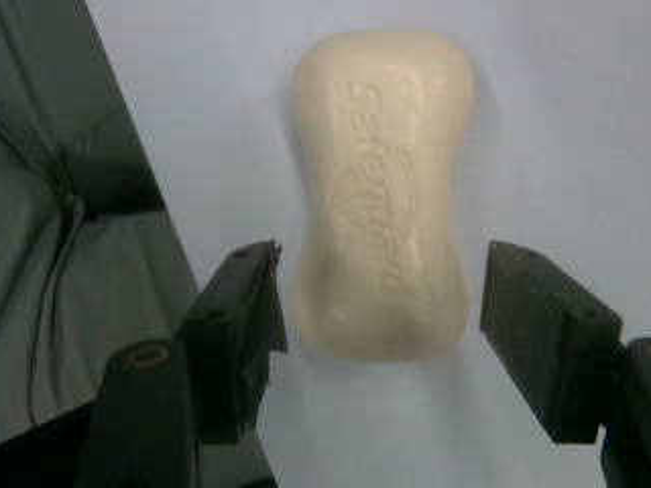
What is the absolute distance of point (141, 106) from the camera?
0.153 m

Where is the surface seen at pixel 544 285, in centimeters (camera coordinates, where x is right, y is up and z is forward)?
(4.0, -0.8, 7.9)

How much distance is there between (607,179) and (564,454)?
9.7cm

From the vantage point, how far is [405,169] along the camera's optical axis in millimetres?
120

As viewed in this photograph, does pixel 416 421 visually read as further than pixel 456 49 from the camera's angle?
Yes

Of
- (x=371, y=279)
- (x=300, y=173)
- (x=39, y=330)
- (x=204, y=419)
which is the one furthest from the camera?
(x=39, y=330)

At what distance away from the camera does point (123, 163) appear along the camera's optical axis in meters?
0.275

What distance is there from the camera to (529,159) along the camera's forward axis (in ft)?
0.473

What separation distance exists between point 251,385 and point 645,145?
146 millimetres

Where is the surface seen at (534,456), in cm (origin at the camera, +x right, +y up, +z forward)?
(7.4, -7.6, 15.4)

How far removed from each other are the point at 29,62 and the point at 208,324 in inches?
9.39

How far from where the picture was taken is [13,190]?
230mm

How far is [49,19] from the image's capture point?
0.230 m

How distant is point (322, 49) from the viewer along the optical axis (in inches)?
4.94

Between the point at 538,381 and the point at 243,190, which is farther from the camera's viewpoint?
the point at 243,190

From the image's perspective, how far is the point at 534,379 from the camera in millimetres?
80

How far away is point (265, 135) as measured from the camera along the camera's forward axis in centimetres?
15.1

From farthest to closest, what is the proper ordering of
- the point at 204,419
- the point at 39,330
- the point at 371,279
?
1. the point at 39,330
2. the point at 371,279
3. the point at 204,419

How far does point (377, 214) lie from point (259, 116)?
5.9 centimetres

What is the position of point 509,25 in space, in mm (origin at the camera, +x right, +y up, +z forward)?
(60, 71, 141)

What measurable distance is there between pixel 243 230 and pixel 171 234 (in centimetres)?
11.8

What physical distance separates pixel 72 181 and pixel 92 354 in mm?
115

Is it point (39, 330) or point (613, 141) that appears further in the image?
point (39, 330)
